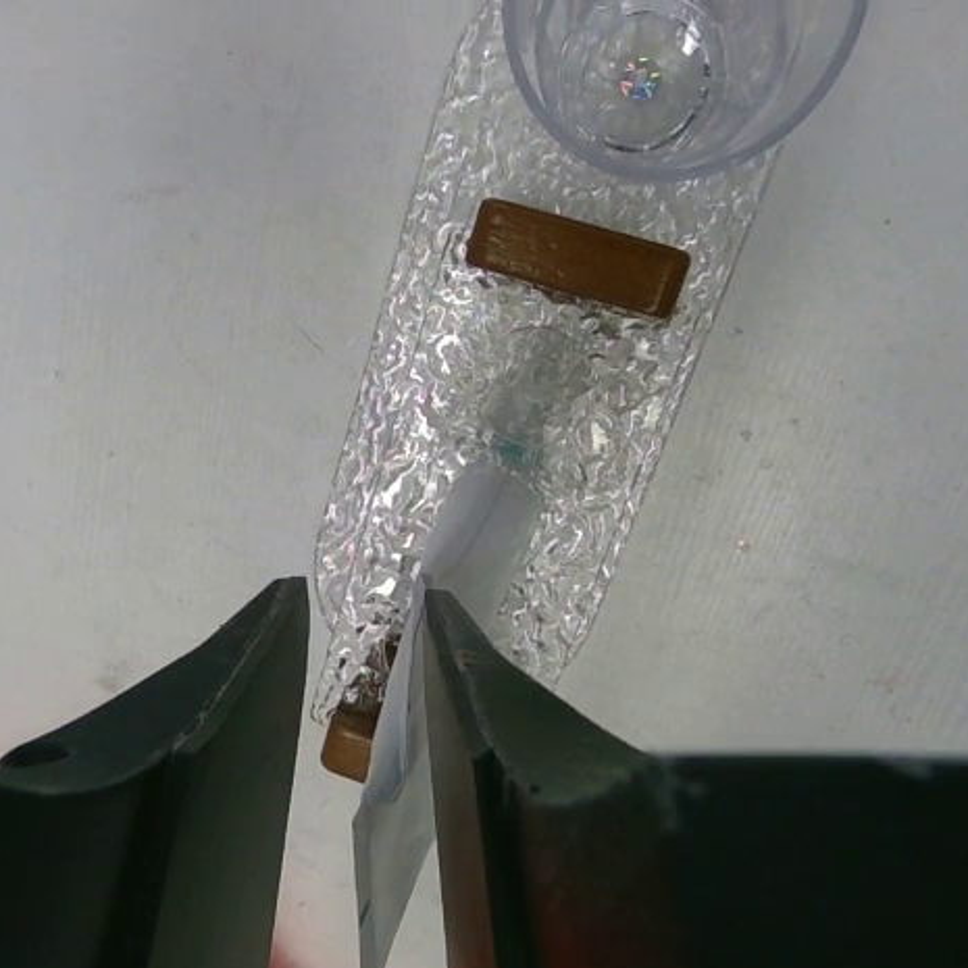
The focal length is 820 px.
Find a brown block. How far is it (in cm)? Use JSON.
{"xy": [613, 269], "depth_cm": 21.9}
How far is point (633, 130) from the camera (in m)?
0.278
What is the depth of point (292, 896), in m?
0.395
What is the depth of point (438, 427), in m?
0.319
